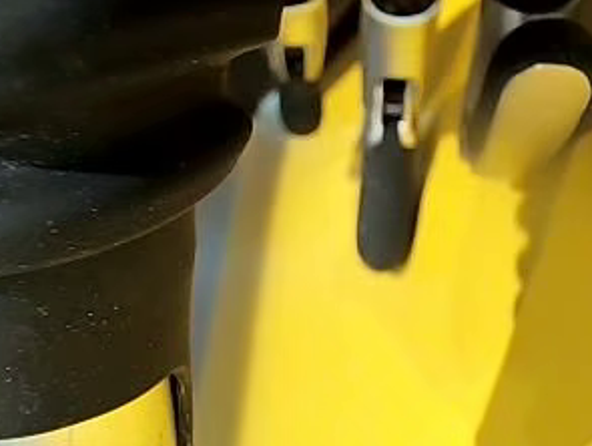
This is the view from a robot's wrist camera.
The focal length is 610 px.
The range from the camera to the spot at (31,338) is 7 centimetres.
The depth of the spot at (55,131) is 5 centimetres.
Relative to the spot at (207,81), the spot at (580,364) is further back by 6 centimetres.
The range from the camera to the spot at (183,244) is 8 centimetres.
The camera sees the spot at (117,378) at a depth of 8 centimetres.
